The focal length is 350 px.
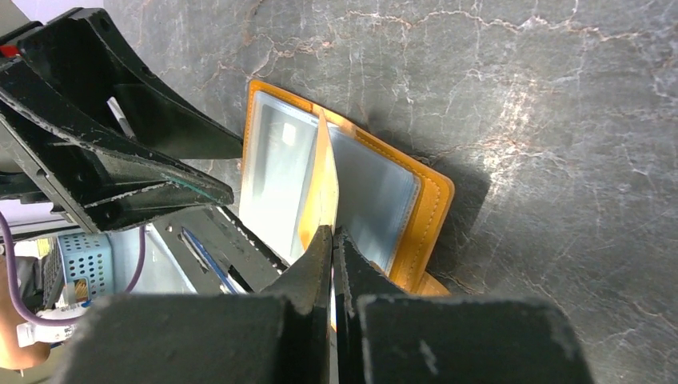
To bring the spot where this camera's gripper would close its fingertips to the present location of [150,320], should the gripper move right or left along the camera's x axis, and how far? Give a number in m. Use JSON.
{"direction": "left", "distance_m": 0.016}

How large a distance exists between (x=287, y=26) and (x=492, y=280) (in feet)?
0.573

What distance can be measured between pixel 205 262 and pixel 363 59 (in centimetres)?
25.7

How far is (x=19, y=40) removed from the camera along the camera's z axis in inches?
6.60

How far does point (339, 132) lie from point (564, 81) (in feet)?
0.306

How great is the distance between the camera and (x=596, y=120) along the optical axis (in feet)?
0.333

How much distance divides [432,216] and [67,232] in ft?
2.741

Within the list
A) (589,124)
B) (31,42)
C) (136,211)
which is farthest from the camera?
(136,211)

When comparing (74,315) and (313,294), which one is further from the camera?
(74,315)

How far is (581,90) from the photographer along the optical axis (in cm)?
10.3

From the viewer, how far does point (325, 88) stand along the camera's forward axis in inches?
7.32

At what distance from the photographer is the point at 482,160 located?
5.03 inches

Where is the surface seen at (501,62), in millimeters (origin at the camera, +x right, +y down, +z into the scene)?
(57, -45, 119)

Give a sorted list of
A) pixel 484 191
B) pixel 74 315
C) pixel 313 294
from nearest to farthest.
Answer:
1. pixel 313 294
2. pixel 484 191
3. pixel 74 315

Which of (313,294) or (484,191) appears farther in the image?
(484,191)

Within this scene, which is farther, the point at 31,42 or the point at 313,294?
the point at 31,42

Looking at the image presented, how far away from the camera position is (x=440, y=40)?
0.440ft

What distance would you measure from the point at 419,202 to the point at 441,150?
2.4 cm

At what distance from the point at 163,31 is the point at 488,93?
361mm

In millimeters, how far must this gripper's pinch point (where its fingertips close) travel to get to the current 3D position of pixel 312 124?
63

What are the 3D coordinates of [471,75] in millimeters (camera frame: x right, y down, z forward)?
(49, -43, 127)

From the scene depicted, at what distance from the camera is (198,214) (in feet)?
1.125

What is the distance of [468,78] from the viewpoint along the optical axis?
0.128 meters

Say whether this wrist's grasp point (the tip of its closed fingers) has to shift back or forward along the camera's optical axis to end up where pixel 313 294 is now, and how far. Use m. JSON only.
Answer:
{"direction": "back", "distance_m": 0.072}

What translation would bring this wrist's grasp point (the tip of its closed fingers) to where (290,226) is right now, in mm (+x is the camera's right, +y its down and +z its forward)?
(-26, 3, 57)

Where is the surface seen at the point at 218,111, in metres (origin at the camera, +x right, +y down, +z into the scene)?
(-0.098, -0.067, 0.285)

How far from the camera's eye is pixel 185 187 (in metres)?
0.204
